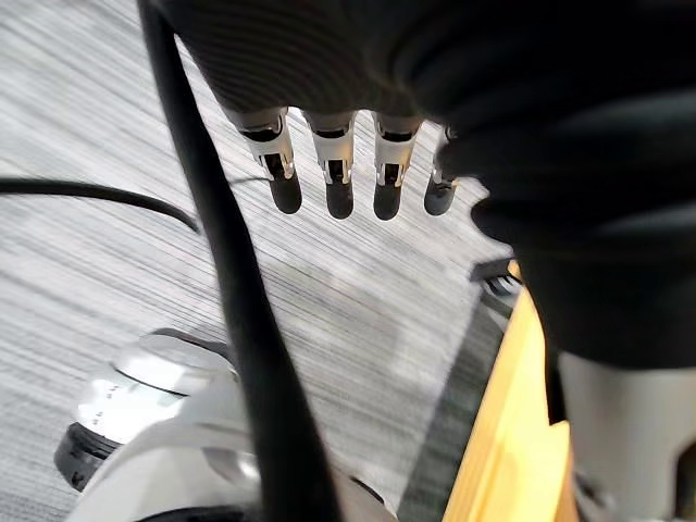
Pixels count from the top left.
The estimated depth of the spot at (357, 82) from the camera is 0.079 m.
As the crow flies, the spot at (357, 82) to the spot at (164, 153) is 0.609 m.
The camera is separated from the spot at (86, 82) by 0.534 m.
